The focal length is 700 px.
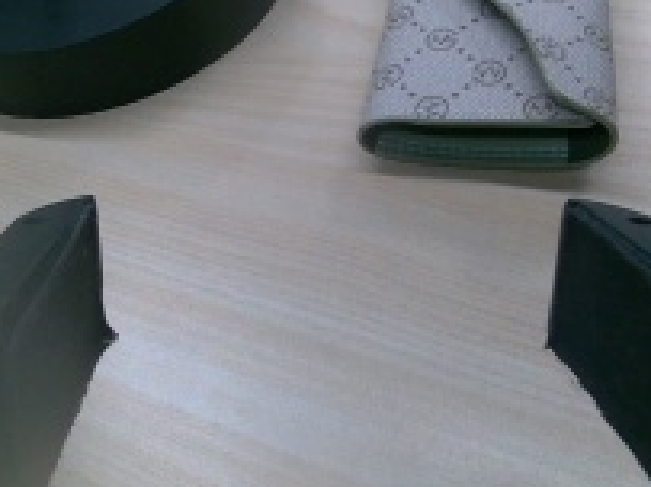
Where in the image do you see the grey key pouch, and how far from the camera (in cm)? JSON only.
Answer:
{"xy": [495, 17], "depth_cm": 19.5}

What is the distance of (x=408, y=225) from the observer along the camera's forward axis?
0.19 m

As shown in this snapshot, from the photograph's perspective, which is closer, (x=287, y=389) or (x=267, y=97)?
(x=287, y=389)

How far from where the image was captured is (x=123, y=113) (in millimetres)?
227

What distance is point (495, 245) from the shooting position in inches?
7.15

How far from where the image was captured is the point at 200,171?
208mm

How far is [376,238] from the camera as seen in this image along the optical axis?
0.19 metres

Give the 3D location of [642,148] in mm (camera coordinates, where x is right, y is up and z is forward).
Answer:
(85, 26, 193)

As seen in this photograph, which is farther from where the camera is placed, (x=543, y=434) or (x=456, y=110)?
(x=456, y=110)

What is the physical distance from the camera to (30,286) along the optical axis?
7.5 cm

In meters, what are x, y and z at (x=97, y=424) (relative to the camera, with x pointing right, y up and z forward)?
(-0.055, -0.044, 0.167)

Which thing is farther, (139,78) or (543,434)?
(139,78)

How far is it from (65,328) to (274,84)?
15.4 cm

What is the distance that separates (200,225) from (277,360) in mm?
48

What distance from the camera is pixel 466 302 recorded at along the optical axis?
0.17 m

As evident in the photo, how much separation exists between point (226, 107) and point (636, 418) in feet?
0.55

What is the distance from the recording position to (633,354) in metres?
0.08

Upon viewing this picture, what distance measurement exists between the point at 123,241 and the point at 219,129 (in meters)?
0.05
